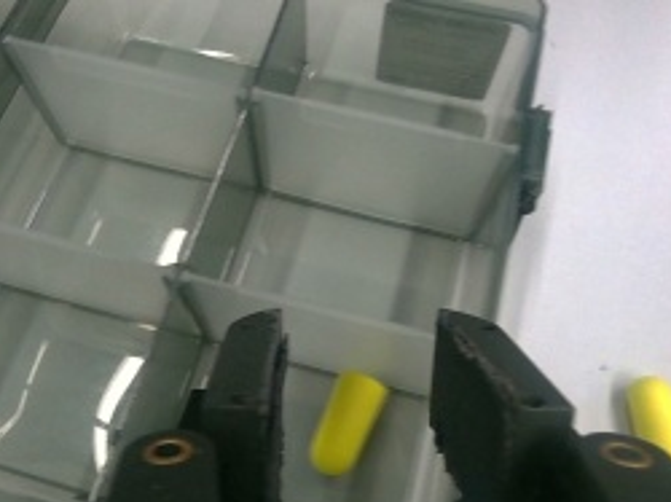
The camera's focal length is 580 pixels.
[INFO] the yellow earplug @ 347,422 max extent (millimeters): 25
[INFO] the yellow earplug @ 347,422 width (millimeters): 11
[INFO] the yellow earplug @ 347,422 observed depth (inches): 5.4
